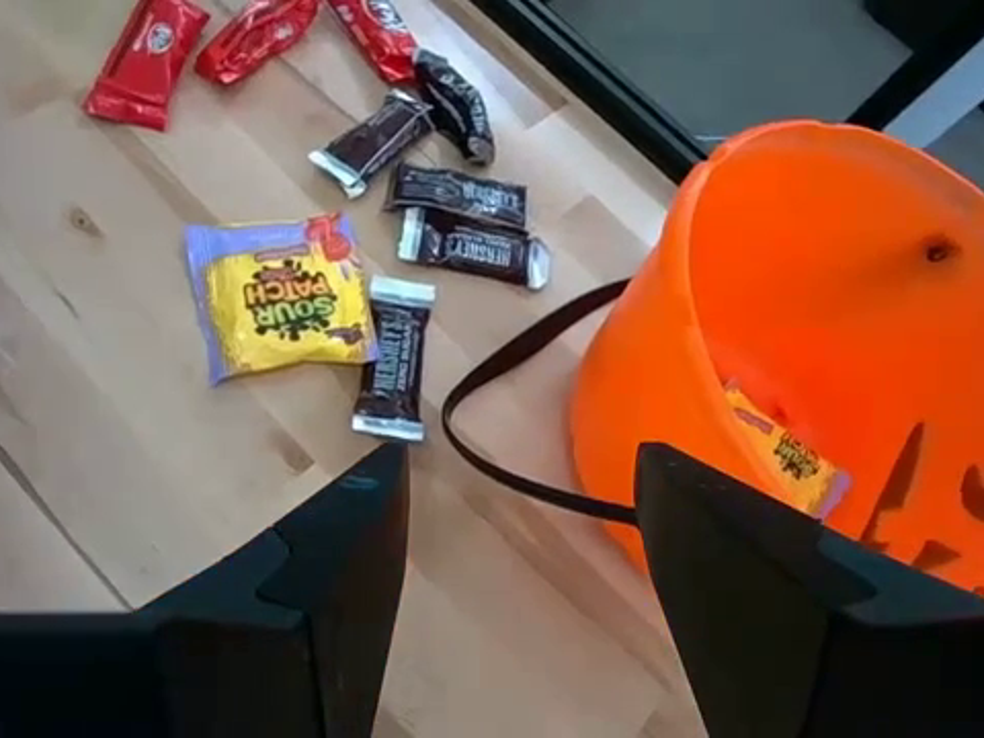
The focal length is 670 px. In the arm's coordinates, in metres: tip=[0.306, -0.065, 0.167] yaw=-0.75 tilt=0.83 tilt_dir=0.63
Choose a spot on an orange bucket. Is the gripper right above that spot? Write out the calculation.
Orange bucket: pixel (849, 351)
Going straight down, the gripper lands at: (414, 603)
Gap right in the image ≈ 0.197 m
Gap up in the image ≈ 0.111 m
Image right, in the arm's axes = (cos(yaw), sin(yaw)) = (cos(-0.75), sin(-0.75)) = (0.732, -0.682)
Image up, in the arm's axes = (-sin(yaw), cos(yaw)) = (0.682, 0.732)
Move = gap right × image right + gap up × image up = 0.197 × (0.732, -0.682) + 0.111 × (0.682, 0.732) = (0.220, -0.053) m
Goal = tip + move = (0.306, -0.065) + (0.220, -0.053) = (0.526, -0.118) m
Length of the move = √(0.220² + (-0.053)²) = 0.226 m
Lined up (within 0.02 m)? 0.226 ≥ 0.02, so no
